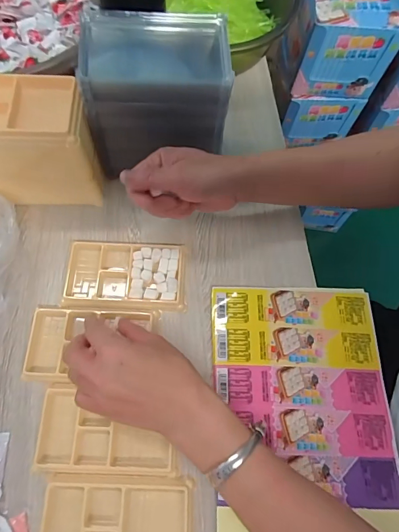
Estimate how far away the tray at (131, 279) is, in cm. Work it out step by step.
Opposite edges: (66, 273), (184, 280)
Physical size ~ 13.2 cm
Apparent size = sqrt((184 - 66)**2 + (280 - 273)**2) = 118 px
Focal length ~ 360 px
Depth = focal length * physical size / apparent size = 360 * 13.2 / 118 = 40.3 cm
